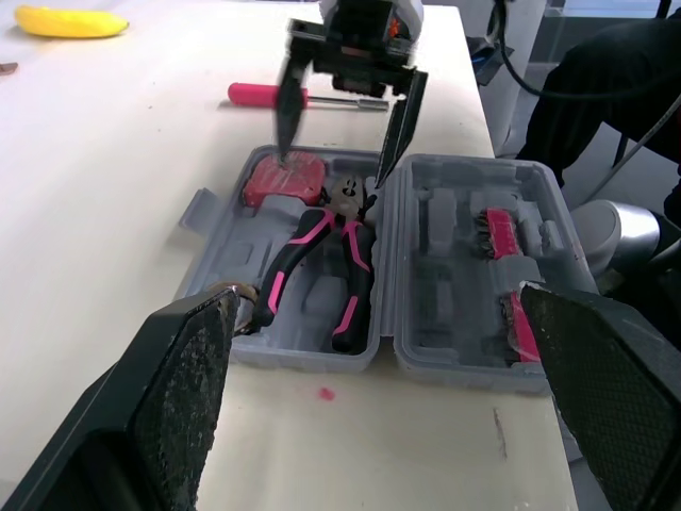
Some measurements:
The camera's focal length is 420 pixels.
The pliers near (360, 262): more than 15 in from the lens or not? Return a boolean. false
How much distance separates the camera from the spot at pixel (242, 272) in inches? roughly 10.6 in
From this vantage point, how far off is the spot at pixel (314, 43) in inches? roughly 9.8 in
Work out how far the spot at pixel (337, 237) is from the camera's viewpoint. Use inches. roughly 11.6 in
Where along the depth axis is the spot at pixel (593, 308), counting from the camera in inches? roughly 3.0 in
camera to the spot at pixel (462, 146) distance pls
Use inches. roughly 15.7 in
Estimate the distance from the camera to the spot at pixel (331, 138). Use inches. roughly 16.2 in
